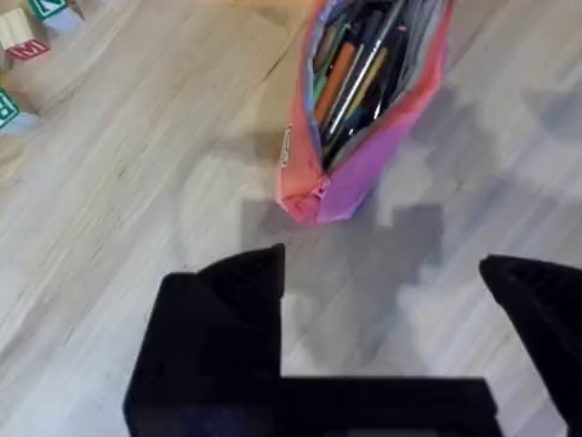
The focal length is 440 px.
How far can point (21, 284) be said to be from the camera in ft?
1.413

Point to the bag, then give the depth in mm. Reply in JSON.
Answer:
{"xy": [355, 146], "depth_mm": 342}

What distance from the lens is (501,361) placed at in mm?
434

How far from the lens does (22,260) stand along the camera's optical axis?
0.430 metres

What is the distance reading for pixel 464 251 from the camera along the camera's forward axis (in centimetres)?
42.9

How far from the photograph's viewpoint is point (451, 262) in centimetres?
42.9

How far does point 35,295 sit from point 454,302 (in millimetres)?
410

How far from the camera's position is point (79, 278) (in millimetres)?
430

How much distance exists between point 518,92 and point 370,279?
225 millimetres

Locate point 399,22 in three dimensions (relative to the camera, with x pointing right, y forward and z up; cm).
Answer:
(9.2, 37.7, 16.5)

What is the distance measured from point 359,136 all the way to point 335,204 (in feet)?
0.207

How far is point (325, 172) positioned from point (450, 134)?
0.159 m

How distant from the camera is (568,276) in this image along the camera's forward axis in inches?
7.08

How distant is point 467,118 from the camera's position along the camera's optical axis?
0.423 meters

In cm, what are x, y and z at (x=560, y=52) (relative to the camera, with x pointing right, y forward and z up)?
(25.3, 42.0, 15.5)
